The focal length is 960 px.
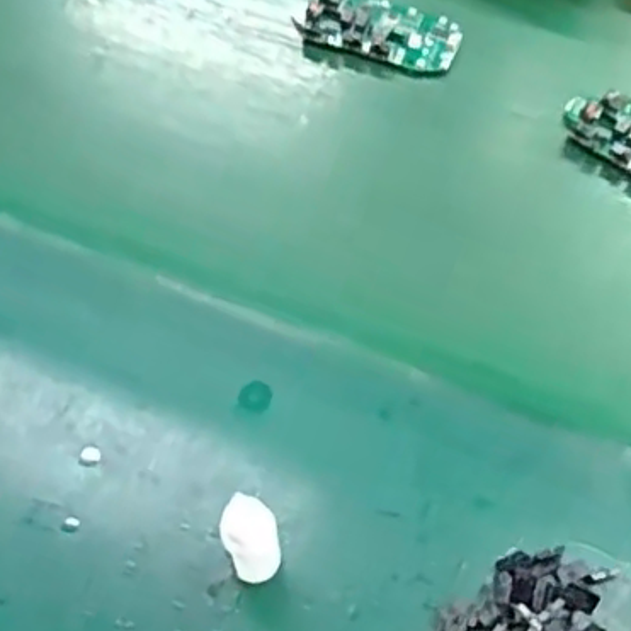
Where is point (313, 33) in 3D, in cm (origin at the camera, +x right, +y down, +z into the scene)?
(0.0, -16.2, 58.3)

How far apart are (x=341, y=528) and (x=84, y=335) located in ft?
0.517

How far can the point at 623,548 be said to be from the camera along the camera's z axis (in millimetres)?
403

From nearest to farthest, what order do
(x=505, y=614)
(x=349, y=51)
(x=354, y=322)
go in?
(x=505, y=614), (x=354, y=322), (x=349, y=51)

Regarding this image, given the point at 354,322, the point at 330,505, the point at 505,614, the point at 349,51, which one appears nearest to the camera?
the point at 505,614

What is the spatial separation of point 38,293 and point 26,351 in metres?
0.034

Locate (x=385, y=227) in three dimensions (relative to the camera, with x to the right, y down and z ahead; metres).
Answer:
(0.038, -0.047, 0.527)

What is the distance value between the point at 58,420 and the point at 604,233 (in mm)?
297

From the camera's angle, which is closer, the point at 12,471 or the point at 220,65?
the point at 12,471

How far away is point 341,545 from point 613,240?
0.743 ft

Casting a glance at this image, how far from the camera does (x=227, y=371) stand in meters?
0.456

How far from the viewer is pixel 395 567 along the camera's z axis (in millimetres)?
407

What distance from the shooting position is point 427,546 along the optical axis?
0.411 m

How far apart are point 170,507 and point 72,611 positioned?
61mm

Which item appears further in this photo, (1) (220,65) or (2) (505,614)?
(1) (220,65)

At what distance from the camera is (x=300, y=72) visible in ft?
1.891

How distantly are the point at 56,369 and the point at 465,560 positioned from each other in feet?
0.696

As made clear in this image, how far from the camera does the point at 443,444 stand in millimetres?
434

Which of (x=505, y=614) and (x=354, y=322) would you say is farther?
(x=354, y=322)

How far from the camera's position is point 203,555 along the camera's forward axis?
1.354ft

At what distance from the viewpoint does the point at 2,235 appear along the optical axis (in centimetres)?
51.6

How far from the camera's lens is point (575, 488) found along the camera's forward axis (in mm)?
419

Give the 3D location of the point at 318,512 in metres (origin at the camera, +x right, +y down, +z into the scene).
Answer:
(0.002, 0.089, 0.424)
